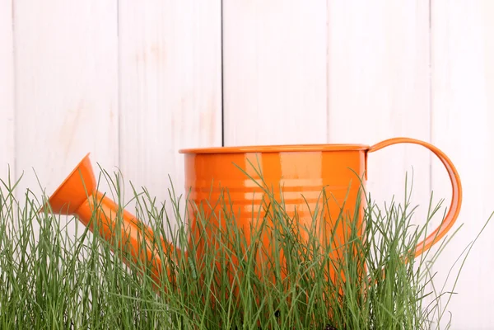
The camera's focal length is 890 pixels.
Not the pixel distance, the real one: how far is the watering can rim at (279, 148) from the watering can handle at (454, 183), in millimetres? 146 millimetres.
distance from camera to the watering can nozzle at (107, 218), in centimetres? 55.8 centimetres.
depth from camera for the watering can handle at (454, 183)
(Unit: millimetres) 632 millimetres.
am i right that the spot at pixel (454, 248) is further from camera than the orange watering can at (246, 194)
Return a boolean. True
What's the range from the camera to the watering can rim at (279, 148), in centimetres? 56.3 centimetres.
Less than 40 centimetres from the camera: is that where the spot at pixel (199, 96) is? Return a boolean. False
